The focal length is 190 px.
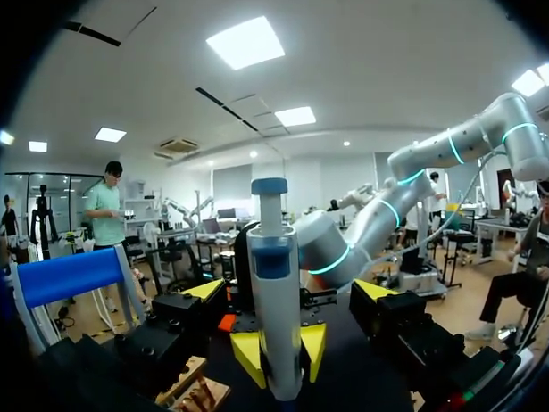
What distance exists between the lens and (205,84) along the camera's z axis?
1873mm

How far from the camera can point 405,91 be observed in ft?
5.999

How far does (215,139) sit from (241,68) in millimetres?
2299

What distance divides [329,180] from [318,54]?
151.50 inches

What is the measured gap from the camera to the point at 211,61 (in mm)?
1475

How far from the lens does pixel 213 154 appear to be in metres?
4.433

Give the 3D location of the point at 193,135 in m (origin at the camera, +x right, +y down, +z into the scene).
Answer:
(-1.664, -1.426, 3.424)

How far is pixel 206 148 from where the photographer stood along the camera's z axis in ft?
14.169

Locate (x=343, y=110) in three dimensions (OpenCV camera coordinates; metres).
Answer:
(1.118, -1.620, 2.729)

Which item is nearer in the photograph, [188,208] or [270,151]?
[270,151]

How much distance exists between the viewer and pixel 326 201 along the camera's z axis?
16.608ft

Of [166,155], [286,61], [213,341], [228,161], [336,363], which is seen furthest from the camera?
[228,161]

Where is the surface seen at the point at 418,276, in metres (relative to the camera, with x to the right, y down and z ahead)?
(1.476, 0.720, 1.446)

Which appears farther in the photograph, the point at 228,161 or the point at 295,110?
the point at 228,161

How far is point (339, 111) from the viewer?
9.078ft

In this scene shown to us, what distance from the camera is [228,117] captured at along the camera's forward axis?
9.419ft

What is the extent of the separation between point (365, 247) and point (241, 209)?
5.640 meters

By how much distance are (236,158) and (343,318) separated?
16.545ft

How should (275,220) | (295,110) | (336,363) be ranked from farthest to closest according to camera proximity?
(295,110), (336,363), (275,220)

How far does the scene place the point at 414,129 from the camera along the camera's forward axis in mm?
2912

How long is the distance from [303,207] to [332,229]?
4989mm

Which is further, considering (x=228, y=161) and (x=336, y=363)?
(x=228, y=161)

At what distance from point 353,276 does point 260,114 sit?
308.5 centimetres
